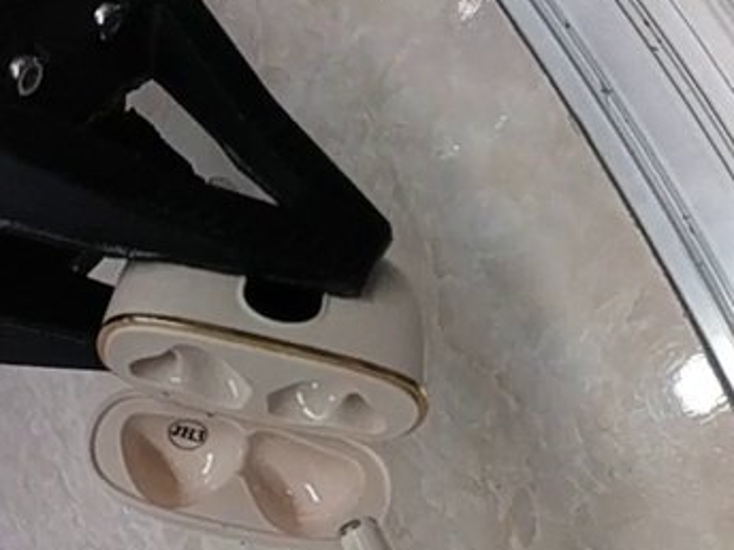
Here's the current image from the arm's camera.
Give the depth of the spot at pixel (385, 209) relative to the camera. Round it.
Somewhere near 0.35 m.
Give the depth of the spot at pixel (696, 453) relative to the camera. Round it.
Somewhere near 0.27 m.
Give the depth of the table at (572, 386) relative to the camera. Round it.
Somewhere near 0.30 m.
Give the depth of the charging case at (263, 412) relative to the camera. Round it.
Somewhere near 0.12 m.
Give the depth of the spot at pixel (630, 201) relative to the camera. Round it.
Somewhere near 0.28 m.
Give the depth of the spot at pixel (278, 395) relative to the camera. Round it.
Somewhere near 0.12 m.
